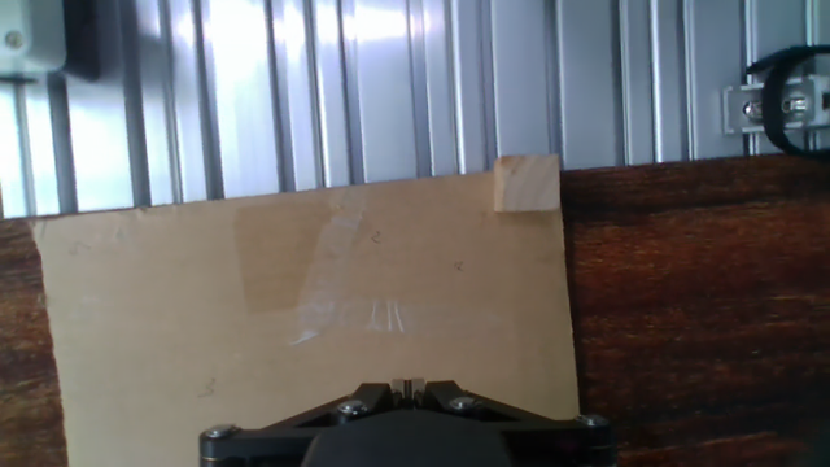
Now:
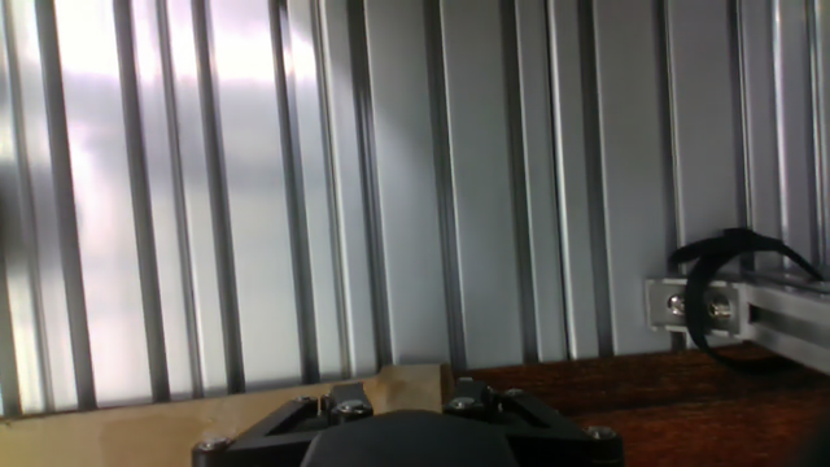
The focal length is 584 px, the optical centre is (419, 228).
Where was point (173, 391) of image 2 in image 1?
[298, 182]
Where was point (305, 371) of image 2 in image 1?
[418, 167]
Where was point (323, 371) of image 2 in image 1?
[435, 169]
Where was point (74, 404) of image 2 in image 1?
[203, 195]
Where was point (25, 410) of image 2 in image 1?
[154, 201]
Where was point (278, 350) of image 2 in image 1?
[395, 149]
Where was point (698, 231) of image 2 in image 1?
[767, 49]
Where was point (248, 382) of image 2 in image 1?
[367, 177]
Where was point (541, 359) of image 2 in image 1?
[631, 162]
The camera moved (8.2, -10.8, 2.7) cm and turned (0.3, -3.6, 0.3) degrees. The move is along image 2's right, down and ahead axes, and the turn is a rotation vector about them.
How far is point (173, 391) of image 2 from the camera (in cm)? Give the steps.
Same point in image 1: (298, 182)
Lens distortion: small
Without the rotation = (298, 182) rotated by (-0.3, 3.6, -0.3) degrees = (336, 186)
Shift in y = 186 − 391 = -205 px
Pixels from centre = 186 − 228 = -42 px
Depth = (focal length × move down − pixels from centre × move ahead) ÷ shift = (584 × (-10.8) − (-42) × 2.7) ÷ (-205) = (-6307.2 − (-113.4)) ÷ (-205) = -6193.8 ÷ (-205) = 30.2 cm
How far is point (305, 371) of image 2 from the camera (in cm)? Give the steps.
Same point in image 1: (418, 167)
Lens distortion: small
Without the rotation = (418, 167) rotated by (-0.3, 3.6, -0.3) degrees = (454, 170)
Shift in y = 170 − 371 = -201 px
Pixels from centre = 170 − 228 = -58 px
Depth = (focal length × move down − pixels from centre × move ahead) ÷ shift = (584 × (-10.8) − (-58) × 2.7) ÷ (-201) = (-6307.2 − (-156.6)) ÷ (-201) = -6150.6 ÷ (-201) = 30.6 cm
